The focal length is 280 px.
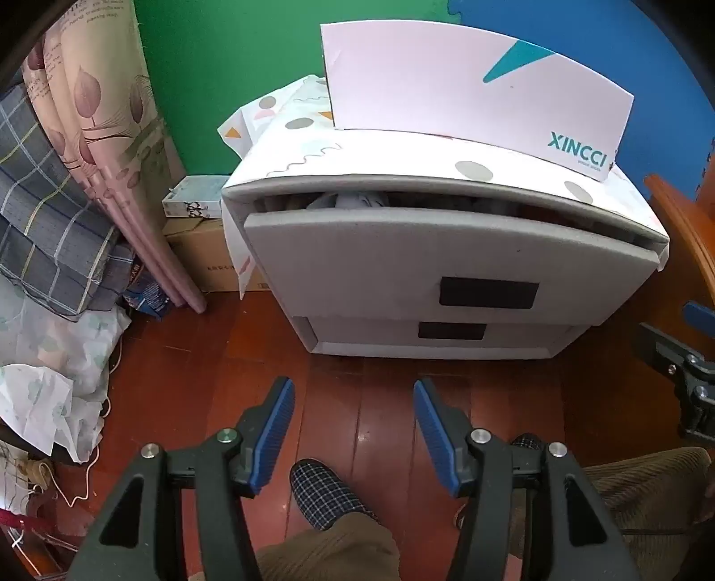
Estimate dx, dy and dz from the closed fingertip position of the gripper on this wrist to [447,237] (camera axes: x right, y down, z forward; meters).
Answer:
(0.073, -0.090, 0.071)

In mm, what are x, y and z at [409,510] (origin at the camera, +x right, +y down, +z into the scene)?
(108, 399, 425)

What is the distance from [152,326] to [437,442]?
926 mm

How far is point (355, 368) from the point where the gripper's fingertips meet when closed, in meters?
0.475

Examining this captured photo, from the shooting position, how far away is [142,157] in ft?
1.219

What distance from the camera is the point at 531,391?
0.516 m

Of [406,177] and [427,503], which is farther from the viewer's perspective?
[427,503]

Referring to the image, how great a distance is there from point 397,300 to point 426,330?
0.458ft

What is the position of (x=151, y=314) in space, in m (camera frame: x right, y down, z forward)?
(-0.644, 0.019, 0.696)

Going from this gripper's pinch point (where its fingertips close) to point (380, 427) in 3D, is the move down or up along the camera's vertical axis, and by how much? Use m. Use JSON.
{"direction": "down", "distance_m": 0.208}

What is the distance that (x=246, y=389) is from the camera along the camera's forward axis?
590 mm

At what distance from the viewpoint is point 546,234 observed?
7.14 inches

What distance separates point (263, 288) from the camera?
72.3cm

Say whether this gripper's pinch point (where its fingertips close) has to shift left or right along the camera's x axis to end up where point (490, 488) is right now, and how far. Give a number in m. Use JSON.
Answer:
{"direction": "right", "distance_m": 0.035}

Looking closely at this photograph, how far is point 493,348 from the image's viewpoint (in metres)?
0.443

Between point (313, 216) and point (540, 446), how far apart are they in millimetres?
578

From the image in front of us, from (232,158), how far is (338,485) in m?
0.770

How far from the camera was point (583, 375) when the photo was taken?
0.500m

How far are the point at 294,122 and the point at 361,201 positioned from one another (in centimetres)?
15.3

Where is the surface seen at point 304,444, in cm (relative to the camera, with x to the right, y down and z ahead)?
(-10.3, 28.5, 51.6)

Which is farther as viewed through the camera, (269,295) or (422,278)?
(269,295)

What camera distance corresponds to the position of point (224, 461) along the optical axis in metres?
0.063

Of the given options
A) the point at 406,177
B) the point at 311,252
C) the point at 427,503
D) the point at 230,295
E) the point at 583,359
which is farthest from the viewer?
the point at 230,295

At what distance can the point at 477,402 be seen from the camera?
0.523 meters

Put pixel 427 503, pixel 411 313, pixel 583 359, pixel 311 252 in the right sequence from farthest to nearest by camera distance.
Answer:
pixel 583 359 > pixel 427 503 > pixel 411 313 > pixel 311 252

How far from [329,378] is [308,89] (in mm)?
565

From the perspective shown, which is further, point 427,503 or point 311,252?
point 427,503
